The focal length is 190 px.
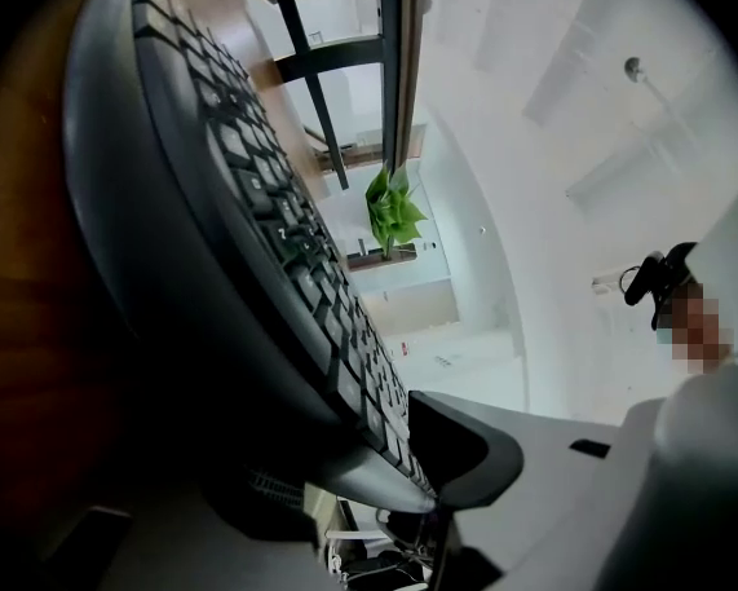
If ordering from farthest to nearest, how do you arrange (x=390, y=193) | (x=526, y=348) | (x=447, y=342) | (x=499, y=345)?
(x=447, y=342), (x=499, y=345), (x=526, y=348), (x=390, y=193)

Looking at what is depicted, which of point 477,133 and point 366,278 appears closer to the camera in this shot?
point 477,133

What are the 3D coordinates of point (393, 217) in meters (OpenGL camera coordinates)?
(0.045, 0.142, -0.342)

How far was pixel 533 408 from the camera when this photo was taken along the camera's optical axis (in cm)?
153.3

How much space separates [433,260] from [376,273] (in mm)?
1111

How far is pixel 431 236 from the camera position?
11.951ft

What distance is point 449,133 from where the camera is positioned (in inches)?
79.79

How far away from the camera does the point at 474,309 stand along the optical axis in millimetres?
3190

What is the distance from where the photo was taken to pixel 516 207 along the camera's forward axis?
1.772 metres

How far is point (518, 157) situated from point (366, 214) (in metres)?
2.881

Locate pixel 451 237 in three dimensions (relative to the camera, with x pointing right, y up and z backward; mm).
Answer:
(1549, 1091, -3435)

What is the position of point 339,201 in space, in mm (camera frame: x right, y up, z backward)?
(-55, 177, -342)

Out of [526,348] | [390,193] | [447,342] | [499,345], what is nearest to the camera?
[390,193]

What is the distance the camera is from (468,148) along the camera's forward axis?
191.5cm

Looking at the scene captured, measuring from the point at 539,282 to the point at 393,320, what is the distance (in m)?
2.364

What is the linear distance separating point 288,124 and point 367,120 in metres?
3.220

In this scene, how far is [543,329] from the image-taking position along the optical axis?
63.57 inches

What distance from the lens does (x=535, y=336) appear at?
1621 millimetres

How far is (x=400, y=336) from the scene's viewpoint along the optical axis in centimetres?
336.3

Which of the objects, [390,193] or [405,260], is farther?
[405,260]

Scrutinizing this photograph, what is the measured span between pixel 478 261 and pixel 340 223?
3.352m

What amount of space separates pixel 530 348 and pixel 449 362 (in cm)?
87.9

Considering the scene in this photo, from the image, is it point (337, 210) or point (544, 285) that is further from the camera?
point (544, 285)
